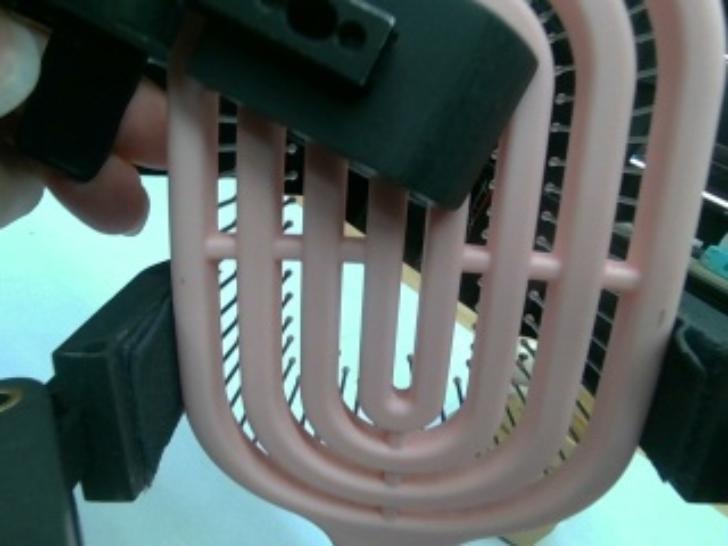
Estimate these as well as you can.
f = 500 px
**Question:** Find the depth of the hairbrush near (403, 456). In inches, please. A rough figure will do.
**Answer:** 3 in

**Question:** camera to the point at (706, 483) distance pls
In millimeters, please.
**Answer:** 66 mm

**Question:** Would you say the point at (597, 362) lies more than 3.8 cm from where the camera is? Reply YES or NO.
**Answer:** YES

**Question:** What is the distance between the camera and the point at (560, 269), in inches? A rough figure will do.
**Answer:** 3 in

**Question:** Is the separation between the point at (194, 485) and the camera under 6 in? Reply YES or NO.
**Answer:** NO

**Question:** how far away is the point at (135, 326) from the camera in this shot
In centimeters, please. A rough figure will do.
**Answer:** 6 cm

